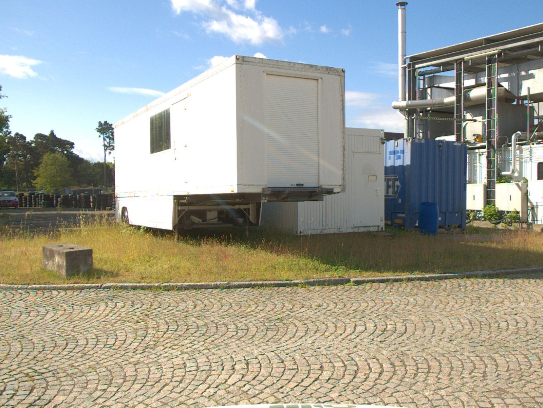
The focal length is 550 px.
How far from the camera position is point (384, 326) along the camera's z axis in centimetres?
637

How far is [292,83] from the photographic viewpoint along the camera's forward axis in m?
10.8

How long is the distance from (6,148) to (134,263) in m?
29.0

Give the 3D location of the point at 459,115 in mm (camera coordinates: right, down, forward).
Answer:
(7756, -3492, 22408)

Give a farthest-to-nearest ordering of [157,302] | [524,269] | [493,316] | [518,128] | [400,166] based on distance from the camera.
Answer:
[518,128] → [400,166] → [524,269] → [157,302] → [493,316]

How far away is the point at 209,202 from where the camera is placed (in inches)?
513

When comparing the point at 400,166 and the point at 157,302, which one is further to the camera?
the point at 400,166

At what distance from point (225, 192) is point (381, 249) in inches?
146

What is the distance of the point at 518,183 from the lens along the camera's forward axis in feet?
66.4

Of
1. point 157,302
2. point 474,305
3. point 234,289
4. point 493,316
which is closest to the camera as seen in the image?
point 493,316

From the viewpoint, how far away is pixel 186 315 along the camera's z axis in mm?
7055

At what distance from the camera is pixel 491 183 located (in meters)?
21.1

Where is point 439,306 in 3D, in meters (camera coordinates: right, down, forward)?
(2.26, 1.31, 7.32)

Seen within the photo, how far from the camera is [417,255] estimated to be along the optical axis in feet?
36.4

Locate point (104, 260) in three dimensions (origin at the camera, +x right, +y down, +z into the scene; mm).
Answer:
(-3448, 1104, 11386)

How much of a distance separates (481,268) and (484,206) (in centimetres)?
1212

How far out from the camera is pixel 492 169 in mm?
21052

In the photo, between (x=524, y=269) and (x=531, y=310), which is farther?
(x=524, y=269)

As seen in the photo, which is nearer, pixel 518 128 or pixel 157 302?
pixel 157 302

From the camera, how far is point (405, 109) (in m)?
24.9

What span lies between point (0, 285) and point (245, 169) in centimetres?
460

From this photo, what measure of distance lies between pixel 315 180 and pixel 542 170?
40.8ft

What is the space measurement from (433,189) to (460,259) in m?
6.62
